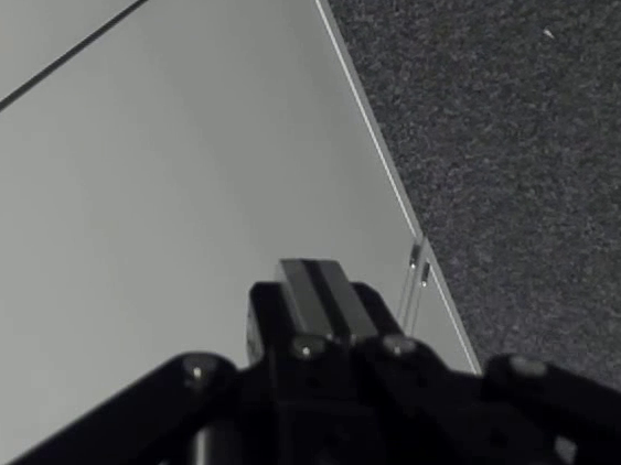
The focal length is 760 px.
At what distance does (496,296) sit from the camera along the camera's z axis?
145.4 centimetres

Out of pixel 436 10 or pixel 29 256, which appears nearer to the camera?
pixel 29 256

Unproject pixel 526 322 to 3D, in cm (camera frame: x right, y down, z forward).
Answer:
(37.8, 16.1, 146.8)

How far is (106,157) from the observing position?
0.615 metres

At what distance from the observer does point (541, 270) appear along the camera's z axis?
4.616 ft

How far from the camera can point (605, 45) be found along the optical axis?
1185 millimetres

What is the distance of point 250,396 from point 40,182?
1.507 feet

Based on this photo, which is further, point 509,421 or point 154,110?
point 154,110

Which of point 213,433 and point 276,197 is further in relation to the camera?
point 276,197

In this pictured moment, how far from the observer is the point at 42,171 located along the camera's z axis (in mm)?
540

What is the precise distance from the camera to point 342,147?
1.157 metres

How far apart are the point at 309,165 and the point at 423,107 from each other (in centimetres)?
34.6

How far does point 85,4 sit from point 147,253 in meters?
0.226

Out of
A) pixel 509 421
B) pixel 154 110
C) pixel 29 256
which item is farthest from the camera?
pixel 154 110

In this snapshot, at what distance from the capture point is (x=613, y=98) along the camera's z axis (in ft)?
4.012

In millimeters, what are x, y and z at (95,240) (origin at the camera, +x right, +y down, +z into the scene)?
(-169, 7, 579)

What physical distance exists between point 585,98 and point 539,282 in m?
0.344

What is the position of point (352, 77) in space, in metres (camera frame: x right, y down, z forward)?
(0.065, -0.255, 1.272)

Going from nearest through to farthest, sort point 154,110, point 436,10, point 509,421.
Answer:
point 509,421, point 154,110, point 436,10

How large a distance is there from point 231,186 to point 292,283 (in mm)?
657

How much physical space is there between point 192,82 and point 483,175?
0.684 m

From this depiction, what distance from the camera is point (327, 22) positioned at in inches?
48.20

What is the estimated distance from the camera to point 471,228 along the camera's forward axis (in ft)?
4.558
